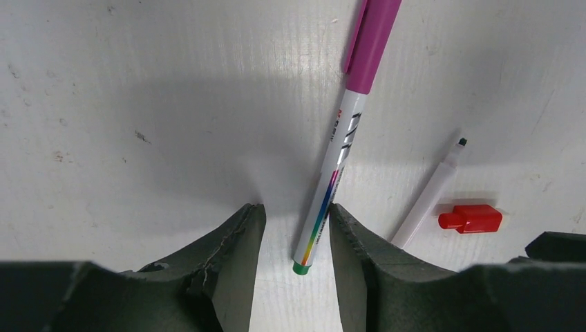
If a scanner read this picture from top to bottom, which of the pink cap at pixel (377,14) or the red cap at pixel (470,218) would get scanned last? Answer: The red cap.
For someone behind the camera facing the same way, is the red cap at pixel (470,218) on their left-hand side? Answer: No.
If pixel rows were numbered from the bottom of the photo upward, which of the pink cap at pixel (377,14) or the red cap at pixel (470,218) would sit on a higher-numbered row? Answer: The pink cap.
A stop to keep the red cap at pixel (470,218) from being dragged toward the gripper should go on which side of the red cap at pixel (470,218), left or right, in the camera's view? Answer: Left.
